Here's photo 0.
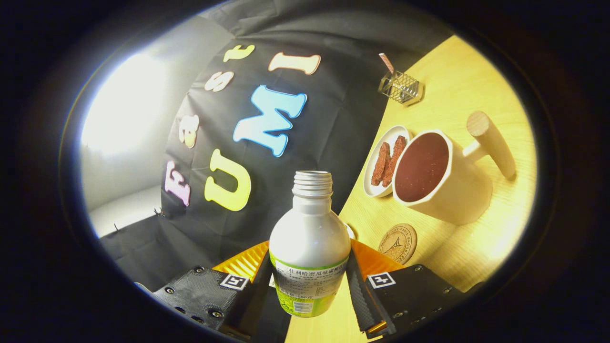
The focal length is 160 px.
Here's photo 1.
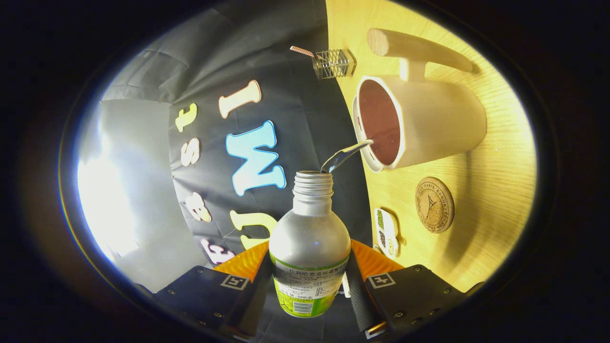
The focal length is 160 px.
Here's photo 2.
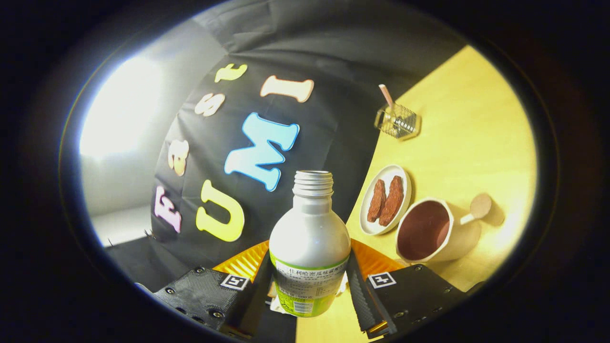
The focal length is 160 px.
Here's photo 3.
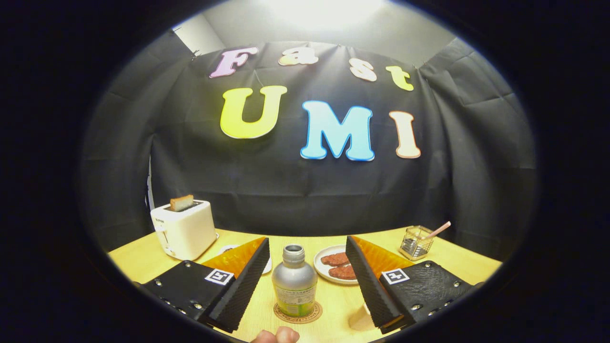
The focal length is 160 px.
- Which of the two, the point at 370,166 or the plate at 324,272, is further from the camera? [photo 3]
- The point at 370,166
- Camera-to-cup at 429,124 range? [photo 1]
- Around 0.062 meters
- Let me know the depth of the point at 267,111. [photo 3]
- Around 0.619 meters
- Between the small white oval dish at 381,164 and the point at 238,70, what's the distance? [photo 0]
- Around 0.988 meters
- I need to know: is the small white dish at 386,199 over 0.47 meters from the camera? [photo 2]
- No
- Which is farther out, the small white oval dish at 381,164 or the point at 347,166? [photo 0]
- The point at 347,166
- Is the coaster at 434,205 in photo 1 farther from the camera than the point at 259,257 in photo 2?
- Yes
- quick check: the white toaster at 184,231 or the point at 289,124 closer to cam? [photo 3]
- The white toaster at 184,231
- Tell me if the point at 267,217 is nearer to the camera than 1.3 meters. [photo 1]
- Yes
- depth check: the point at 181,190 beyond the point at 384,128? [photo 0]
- Yes
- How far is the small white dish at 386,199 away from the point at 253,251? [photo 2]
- Around 0.363 meters
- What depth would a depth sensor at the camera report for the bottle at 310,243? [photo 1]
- Around 0.092 meters
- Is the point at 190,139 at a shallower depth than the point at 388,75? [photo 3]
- Yes
